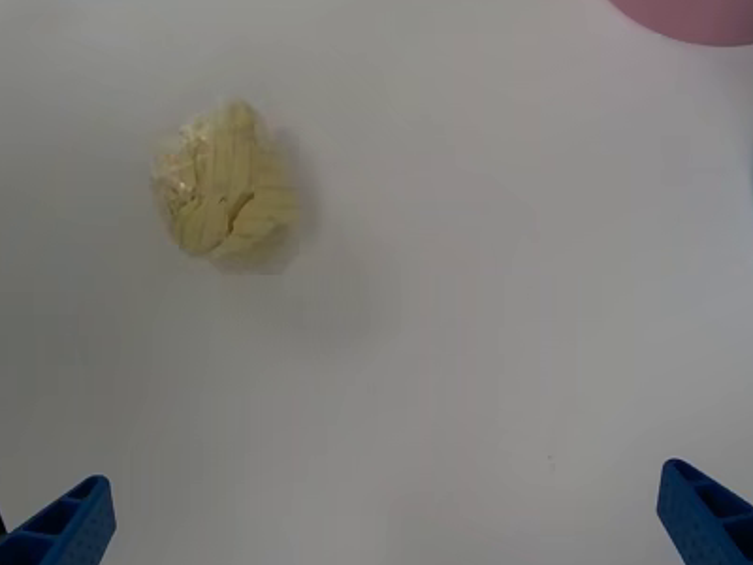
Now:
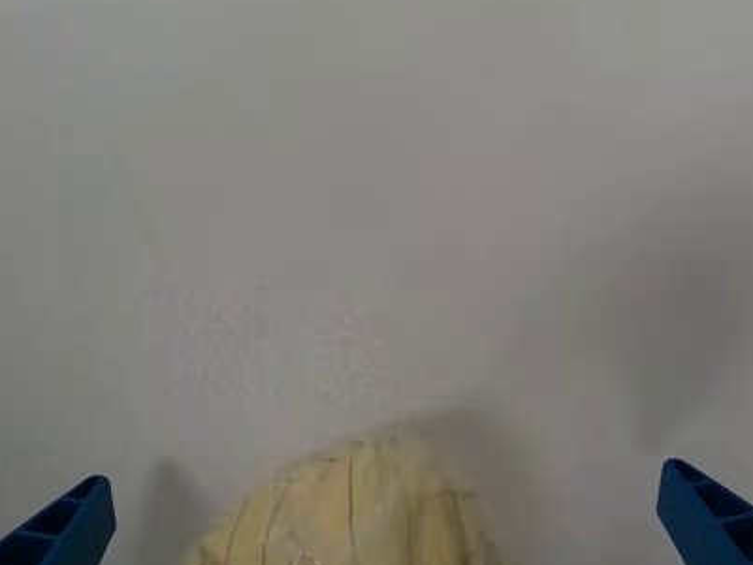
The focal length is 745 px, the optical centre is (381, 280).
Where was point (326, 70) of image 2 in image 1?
[223, 2]
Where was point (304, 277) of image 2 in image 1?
[211, 84]
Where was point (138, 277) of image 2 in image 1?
[140, 86]
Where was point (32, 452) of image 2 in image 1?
[92, 157]
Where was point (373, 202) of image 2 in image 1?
[241, 54]
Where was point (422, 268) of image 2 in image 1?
[261, 79]
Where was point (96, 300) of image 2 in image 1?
[121, 95]
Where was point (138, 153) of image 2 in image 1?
[140, 36]
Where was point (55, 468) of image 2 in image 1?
[102, 162]
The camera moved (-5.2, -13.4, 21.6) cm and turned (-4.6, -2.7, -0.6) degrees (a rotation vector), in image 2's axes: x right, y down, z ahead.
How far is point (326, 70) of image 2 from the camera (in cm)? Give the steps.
Same point in image 1: (223, 2)
Lens distortion: small
Without the rotation = (223, 2) rotated by (4.6, 2.7, 0.6) degrees = (258, -67)
Disparity in y = -67 - 70 = -137 px
Pixels from centre = -67 - 280 = -347 px
Depth = (focal length · move down - pixels from centre · move ahead) / disparity = (745 · (-13.4) - (-347) · 21.6) / (-137) = (-9983 - (-7495.2)) / (-137) = -2487.8 / (-137) = 18.2 cm
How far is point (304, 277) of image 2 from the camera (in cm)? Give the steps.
Same point in image 1: (211, 84)
Lens distortion: small
Without the rotation = (211, 84) rotated by (4.6, 2.7, 0.6) degrees = (246, 19)
Disparity in y = 19 - 277 = -258 px
Pixels from centre = 19 - 280 = -261 px
Depth = (focal length · move down - pixels from centre · move ahead) / disparity = (745 · (-13.4) - (-261) · 21.6) / (-258) = (-9983 - (-5637.6)) / (-258) = -4345.4 / (-258) = 16.8 cm
